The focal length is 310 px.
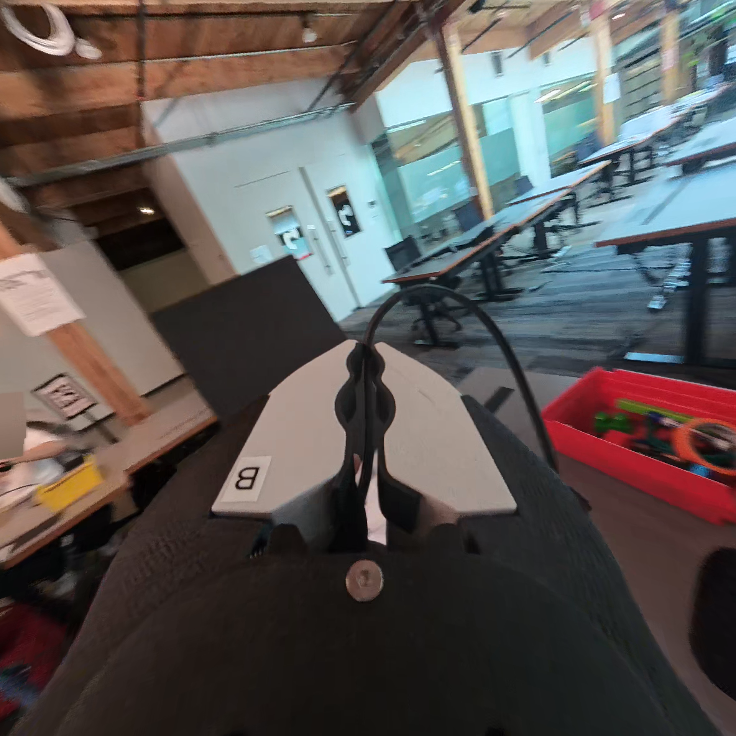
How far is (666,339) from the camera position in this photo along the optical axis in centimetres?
189.4

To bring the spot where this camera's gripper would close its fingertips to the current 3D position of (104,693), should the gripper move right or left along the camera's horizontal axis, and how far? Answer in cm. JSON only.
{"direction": "left", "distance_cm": 3.3}

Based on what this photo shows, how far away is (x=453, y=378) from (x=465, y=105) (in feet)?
12.596

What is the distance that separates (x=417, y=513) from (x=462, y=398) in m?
0.038

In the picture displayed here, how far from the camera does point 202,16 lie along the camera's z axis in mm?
2871

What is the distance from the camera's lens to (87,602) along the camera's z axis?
1.842 metres

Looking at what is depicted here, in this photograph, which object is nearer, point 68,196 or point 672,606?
point 672,606

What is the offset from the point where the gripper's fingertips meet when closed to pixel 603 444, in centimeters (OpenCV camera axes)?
(41.7, 14.5, 40.2)

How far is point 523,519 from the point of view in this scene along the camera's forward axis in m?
0.062

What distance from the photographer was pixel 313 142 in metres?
4.830

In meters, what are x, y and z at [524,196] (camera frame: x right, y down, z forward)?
(2.110, -2.306, 4.151)

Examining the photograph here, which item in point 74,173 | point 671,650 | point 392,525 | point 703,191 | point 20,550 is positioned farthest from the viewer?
point 74,173

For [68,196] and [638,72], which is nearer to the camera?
[68,196]

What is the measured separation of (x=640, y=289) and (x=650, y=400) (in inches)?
101.03

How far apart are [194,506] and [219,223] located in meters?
5.050

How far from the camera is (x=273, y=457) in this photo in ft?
0.246

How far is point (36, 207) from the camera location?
14.167 feet

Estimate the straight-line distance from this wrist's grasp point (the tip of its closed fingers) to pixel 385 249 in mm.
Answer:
3314

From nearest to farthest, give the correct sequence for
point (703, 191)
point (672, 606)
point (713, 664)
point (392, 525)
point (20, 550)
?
point (713, 664) < point (672, 606) < point (392, 525) < point (20, 550) < point (703, 191)

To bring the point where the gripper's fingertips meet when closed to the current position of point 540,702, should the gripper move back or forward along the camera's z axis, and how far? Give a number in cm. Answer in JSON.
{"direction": "back", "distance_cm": 10.5}

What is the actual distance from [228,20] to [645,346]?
4657 mm

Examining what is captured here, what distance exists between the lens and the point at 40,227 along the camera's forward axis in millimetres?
4276

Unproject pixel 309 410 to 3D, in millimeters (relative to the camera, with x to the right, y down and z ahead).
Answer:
(-17, 12, 89)

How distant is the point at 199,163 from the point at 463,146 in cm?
349.5

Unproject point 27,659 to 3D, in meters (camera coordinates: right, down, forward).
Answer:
(-1.552, 1.325, 1.406)

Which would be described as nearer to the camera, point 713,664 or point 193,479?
point 193,479

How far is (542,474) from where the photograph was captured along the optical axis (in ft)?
0.233
